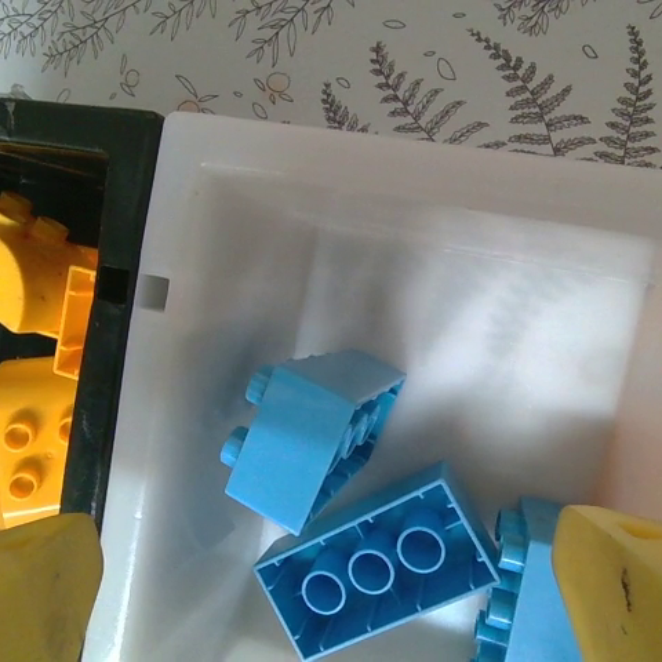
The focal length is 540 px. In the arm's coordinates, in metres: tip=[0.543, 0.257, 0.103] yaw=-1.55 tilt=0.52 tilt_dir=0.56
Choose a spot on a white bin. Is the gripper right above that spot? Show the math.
White bin: pixel (400, 166)
Going straight down, the gripper lands at: (396, 441)
Gap right in the image ~ 0.013 m
Gap up in the image ~ 0.064 m
Image right, in the arm's axes = (cos(yaw), sin(yaw)) = (cos(-1.55), sin(-1.55)) = (0.021, -1.000)
Image up, in the arm's axes = (-sin(yaw), cos(yaw)) = (1.000, 0.021)
Move = gap right * image right + gap up * image up = 0.013 * (0.021, -1.000) + 0.064 * (1.000, 0.021) = (0.064, -0.012) m
New position = tip + move = (0.543, 0.257) + (0.064, -0.012) = (0.607, 0.245) m
Length of the move = sqrt(0.064**2 + (-0.012)**2) = 0.065 m
Lined up (within 0.02 m)? 0.065 >= 0.02, so no
